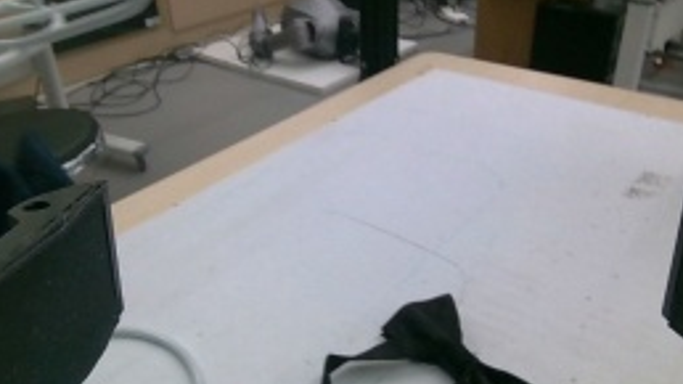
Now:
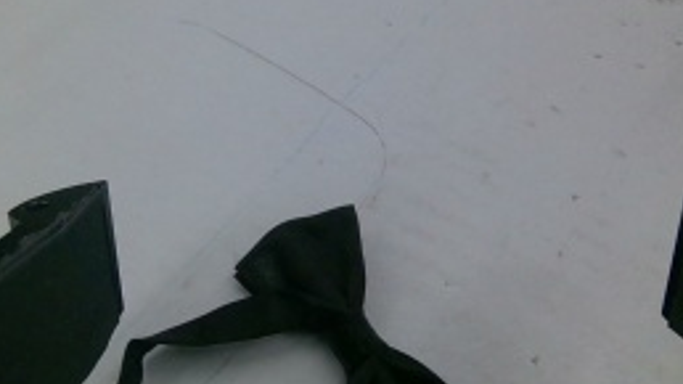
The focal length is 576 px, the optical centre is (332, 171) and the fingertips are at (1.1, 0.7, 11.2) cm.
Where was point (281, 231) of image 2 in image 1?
[407, 307]
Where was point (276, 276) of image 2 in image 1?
[407, 329]
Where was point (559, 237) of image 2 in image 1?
[580, 317]
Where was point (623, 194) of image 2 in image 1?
[618, 296]
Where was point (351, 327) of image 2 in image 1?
[457, 349]
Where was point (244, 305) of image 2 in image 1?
[388, 345]
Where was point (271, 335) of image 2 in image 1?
[407, 358]
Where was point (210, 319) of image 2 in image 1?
[368, 352]
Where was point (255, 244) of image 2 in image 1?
[391, 316]
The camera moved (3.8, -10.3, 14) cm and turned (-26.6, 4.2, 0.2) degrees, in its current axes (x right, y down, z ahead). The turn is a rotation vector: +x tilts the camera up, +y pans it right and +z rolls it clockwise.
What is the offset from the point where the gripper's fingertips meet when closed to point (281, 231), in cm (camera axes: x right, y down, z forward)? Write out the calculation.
Match in image 1: (407, 307)
Lens distortion: small
Without the rotation = (407, 307) rotated by (26.6, -4.2, -0.2) degrees = (364, 34)
Parallax in y = 34 - 231 = -197 px
Pixels from centre = 34 - 171 = -137 px
Depth = (focal length * move down - pixels from centre * move ahead) / parallax = (576 * (-10.3) - (-137) * 14) / (-197) = (-5932.8 - (-1918)) / (-197) = -4014.8 / (-197) = 20.4 cm
Right of the camera = (x - centre x) * depth / focal length = (281 - 332) * 20.4 / 576 = -1.8 cm
Down from the camera = (y - centre y) * depth / focal length = (231 - 171) * 20.4 / 576 = 2.1 cm
From the fingertips = (right, down, depth) - fingertips = (-1.8, 2.1, 20.4) - (1.1, 0.7, 11.2) = (-2.9, 1.4, 9.2) cm
Is that point where the fingertips would close? no
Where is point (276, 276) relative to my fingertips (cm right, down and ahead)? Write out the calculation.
Match in image 1: (407, 329)
Lens distortion: small
Without the rotation = (407, 329) rotated by (26.6, -4.2, -0.2) degrees = (363, 56)
Parallax in y = 56 - 276 = -220 px
Pixels from centre = 56 - 171 = -115 px
Depth = (focal length * move down - pixels from centre * move ahead) / parallax = (576 * (-10.3) - (-115) * 14) / (-220) = (-5932.8 - (-1610)) / (-220) = -4322.8 / (-220) = 19.6 cm
Right of the camera = (x - centre x) * depth / focal length = (276 - 332) * 19.6 / 576 = -1.9 cm
Down from the camera = (y - centre y) * depth / focal length = (276 - 171) * 19.6 / 576 = 3.6 cm
From the fingertips = (right, down, depth) - fingertips = (-1.9, 3.6, 19.6) - (1.1, 0.7, 11.2) = (-3.0, 2.9, 8.4) cm
Is that point where the fingertips would close? no
